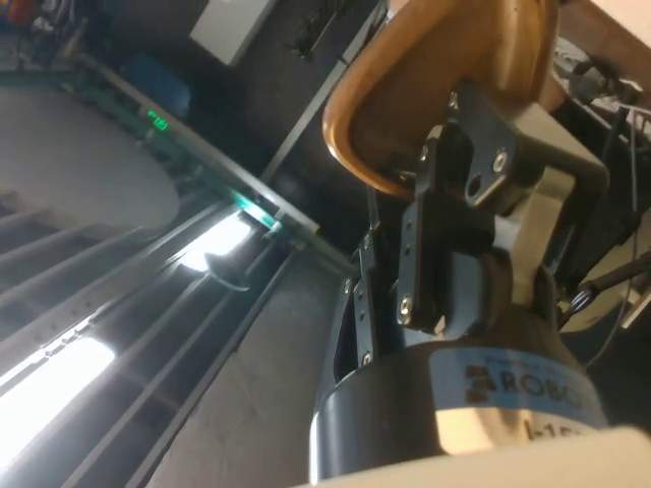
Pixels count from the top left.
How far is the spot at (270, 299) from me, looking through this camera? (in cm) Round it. The spot at (270, 299) sits about 359 centimeters away.
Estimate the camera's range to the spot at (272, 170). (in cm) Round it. The spot at (272, 170) sits about 450 centimeters away.
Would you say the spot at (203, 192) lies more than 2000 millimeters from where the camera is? yes
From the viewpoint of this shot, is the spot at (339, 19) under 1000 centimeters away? yes
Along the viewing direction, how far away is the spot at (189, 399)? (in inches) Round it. I'd say 102 inches.
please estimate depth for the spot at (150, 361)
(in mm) 2643 millimeters or so.
